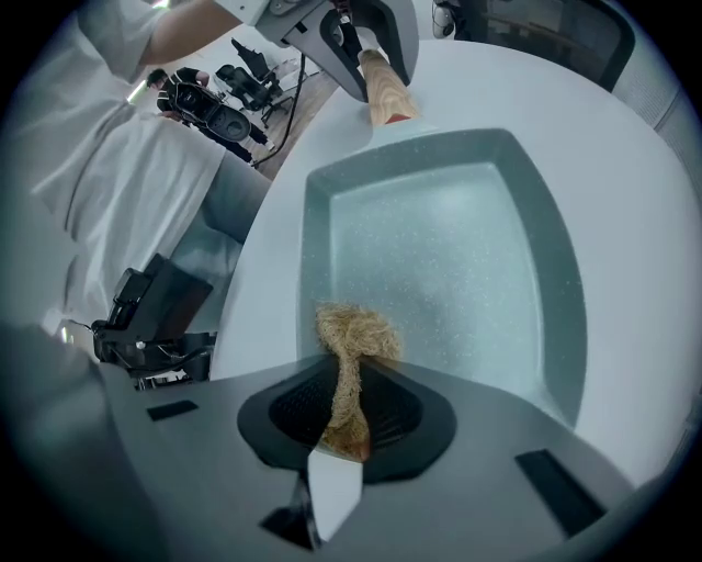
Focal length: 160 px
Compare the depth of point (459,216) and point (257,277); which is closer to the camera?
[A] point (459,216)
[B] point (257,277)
[A] point (459,216)
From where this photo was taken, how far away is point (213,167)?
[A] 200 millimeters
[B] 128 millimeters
[A] 200 millimeters
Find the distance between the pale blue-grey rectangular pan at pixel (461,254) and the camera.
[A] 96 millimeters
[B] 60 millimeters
[A] 96 millimeters
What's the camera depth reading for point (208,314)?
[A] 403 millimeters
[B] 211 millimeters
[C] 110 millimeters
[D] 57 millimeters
[B] 211 millimeters
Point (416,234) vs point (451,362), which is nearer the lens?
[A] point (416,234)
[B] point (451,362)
[B] point (451,362)
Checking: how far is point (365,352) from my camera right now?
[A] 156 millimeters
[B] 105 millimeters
[B] 105 millimeters
